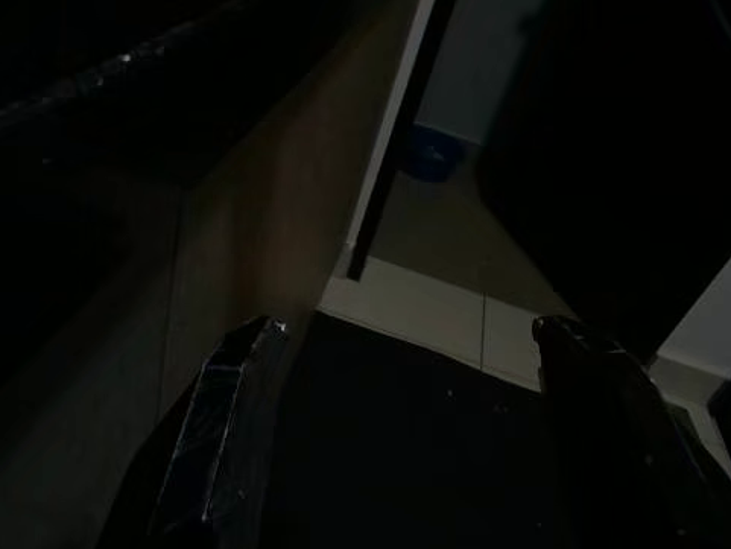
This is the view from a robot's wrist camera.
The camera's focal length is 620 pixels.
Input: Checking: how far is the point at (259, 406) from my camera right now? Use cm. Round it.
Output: 9 cm
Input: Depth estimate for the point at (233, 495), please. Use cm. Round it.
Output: 8 cm
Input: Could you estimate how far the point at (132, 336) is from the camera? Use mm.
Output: 227 mm
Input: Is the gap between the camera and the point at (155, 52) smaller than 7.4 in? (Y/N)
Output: Y
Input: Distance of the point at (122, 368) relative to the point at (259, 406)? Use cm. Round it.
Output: 15 cm
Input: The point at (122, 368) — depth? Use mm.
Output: 227 mm
